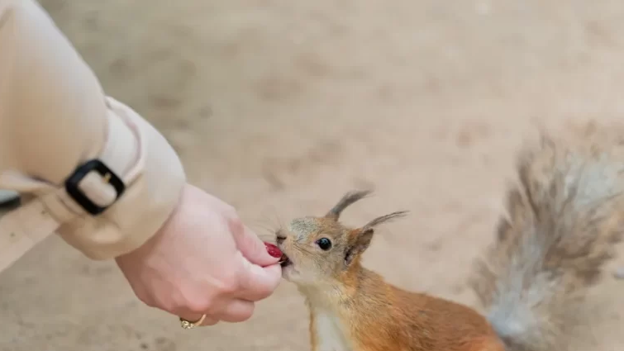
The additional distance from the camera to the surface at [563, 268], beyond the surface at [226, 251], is 29.8cm.
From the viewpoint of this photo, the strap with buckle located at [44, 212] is 83.8cm away.
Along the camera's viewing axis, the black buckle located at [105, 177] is 81.2cm out.
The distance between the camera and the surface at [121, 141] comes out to 82.6cm.
